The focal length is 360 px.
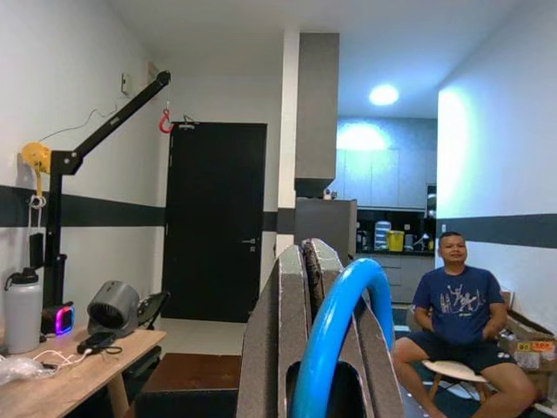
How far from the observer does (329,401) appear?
0.218 feet

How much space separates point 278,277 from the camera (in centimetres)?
8.6

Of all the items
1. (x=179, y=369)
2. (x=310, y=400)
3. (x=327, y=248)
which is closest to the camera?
(x=310, y=400)

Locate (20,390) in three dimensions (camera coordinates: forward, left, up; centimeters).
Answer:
(84.9, 61.9, -44.0)

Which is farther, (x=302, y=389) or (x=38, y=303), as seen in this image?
(x=38, y=303)

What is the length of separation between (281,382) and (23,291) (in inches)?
48.91

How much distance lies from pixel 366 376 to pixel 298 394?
15mm

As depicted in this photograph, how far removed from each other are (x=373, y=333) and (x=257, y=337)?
0.02 metres

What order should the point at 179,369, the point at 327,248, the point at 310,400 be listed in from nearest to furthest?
1. the point at 310,400
2. the point at 327,248
3. the point at 179,369

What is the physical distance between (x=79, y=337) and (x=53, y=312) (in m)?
0.13

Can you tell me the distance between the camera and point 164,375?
988 mm

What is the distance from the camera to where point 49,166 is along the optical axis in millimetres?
1656

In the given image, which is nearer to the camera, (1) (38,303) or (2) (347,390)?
(2) (347,390)

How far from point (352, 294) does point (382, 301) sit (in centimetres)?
2.9

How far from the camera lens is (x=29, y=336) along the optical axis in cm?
105.4

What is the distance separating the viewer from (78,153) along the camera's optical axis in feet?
5.45

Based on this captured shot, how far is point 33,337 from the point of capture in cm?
106.5

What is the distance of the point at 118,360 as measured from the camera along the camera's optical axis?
1079mm

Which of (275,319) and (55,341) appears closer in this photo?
(275,319)

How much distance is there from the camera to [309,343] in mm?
64

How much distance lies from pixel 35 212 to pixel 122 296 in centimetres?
75.1

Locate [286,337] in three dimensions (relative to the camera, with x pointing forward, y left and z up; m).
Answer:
(0.069, -0.001, -0.026)

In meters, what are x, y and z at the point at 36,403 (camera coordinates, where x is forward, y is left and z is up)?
(0.801, 0.550, -0.446)
